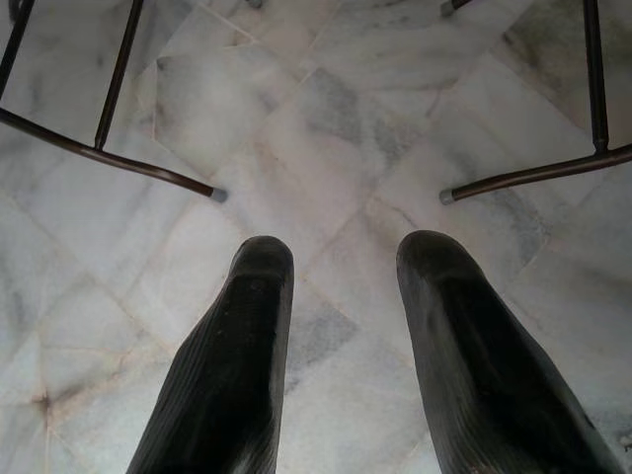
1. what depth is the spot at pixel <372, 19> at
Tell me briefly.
The depth of the spot at pixel <372, 19> is 87.2 centimetres.
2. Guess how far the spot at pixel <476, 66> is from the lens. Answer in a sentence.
The spot at pixel <476, 66> lies at roughly 81.8 centimetres from the camera.
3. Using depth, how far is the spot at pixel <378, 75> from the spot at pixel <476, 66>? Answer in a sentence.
A string stretched from the spot at pixel <378, 75> to the spot at pixel <476, 66> would measure 19.5 centimetres.
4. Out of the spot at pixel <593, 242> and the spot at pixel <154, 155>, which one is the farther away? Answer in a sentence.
Ranking the spot at pixel <593, 242> and the spot at pixel <154, 155> by depth, the farther comes out as the spot at pixel <154, 155>.
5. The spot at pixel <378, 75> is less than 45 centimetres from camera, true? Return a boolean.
false
